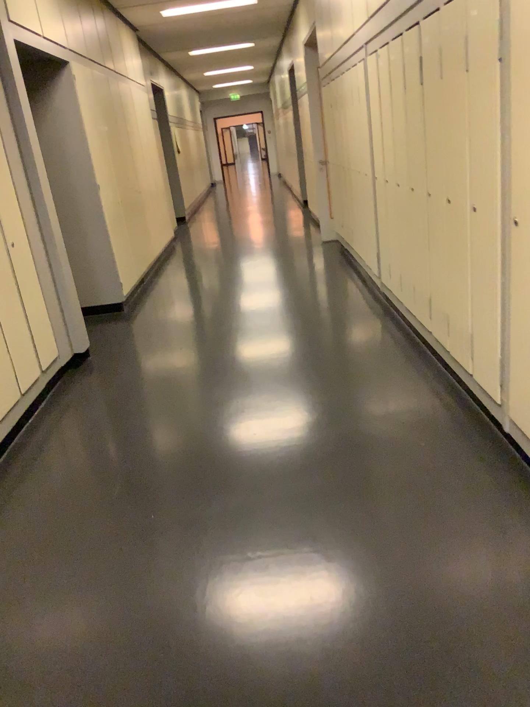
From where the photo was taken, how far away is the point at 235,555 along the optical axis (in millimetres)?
2068

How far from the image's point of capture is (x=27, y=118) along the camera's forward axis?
3.73m

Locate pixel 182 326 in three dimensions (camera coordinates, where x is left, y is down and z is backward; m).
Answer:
(0.66, -0.16, -4.75)

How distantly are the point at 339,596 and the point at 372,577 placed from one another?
0.44 ft

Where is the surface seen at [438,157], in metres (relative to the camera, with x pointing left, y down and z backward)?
(-0.83, -0.89, -2.77)

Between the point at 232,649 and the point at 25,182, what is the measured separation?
3.06 m

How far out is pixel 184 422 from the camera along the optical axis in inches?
122

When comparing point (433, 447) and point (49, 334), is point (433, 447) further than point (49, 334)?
No

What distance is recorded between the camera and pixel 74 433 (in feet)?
10.2

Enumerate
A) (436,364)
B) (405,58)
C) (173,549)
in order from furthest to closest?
(436,364) > (405,58) > (173,549)

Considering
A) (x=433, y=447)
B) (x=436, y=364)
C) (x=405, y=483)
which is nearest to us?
(x=405, y=483)

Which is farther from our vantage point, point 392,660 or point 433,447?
point 433,447

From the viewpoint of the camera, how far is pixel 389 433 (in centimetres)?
273

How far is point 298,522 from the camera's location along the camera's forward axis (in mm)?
2199

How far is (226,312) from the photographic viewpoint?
16.3 ft

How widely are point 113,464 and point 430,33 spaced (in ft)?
8.16

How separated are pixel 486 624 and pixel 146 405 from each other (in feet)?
7.20

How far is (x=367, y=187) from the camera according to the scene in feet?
15.1

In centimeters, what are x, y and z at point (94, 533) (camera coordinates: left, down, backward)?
(67, 73, -230)

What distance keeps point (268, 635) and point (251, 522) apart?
0.55 m

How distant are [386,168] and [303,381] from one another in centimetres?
153

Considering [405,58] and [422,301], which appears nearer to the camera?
[405,58]

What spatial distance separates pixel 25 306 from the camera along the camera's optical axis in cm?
348
